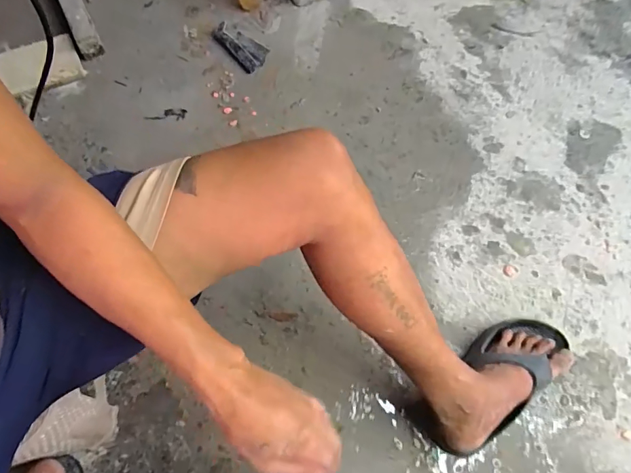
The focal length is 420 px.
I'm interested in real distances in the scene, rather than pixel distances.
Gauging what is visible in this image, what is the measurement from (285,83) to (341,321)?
0.527 m

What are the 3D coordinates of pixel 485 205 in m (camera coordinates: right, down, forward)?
(0.321, -0.061, 0.861)

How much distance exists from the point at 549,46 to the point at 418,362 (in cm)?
86.5

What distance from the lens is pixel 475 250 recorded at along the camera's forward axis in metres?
0.822

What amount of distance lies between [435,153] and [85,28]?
0.804 m

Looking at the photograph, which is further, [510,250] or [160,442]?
[510,250]

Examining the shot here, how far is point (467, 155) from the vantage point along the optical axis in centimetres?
89.7

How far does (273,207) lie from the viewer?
1.391 ft

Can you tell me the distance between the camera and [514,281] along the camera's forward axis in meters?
0.805

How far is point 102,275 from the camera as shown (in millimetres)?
340

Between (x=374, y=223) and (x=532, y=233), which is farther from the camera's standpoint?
(x=532, y=233)

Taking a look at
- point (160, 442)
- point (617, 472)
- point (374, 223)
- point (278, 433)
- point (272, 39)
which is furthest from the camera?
point (272, 39)

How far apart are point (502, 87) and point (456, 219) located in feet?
1.143

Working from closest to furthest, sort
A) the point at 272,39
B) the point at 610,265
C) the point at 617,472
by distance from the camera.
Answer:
the point at 617,472 < the point at 610,265 < the point at 272,39

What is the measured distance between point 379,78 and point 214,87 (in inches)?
14.33

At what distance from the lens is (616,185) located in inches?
35.94

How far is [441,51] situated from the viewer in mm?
1003

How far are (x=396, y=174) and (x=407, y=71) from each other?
268 millimetres

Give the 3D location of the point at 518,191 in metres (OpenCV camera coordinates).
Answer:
(0.389, -0.088, 0.881)

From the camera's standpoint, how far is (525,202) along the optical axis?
2.869 feet

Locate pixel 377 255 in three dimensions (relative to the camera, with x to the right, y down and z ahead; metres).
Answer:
(0.068, 0.022, 0.494)

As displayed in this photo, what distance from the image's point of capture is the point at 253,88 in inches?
35.26
